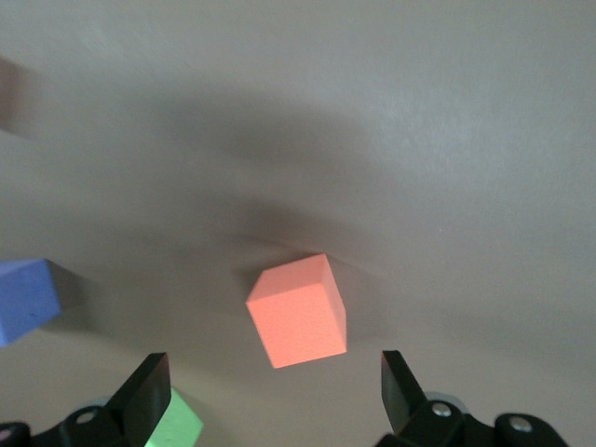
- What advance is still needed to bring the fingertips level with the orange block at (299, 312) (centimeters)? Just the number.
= 10.1
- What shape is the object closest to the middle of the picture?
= A cube.
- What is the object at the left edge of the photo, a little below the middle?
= It is a blue block, partly cut off by the edge of the photo.
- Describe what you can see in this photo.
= A few colored blocks rest on a plain gray surface: an orange one near the center, a blue one at the left edge, and a green one at the bottom. The two black fingers of a gripper reach in from the bottom corners, and the left one partly covers the green block. Soft shadows fall across the surface.
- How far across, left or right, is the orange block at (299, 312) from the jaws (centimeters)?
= right by 1.1
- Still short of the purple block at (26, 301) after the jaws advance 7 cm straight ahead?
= yes
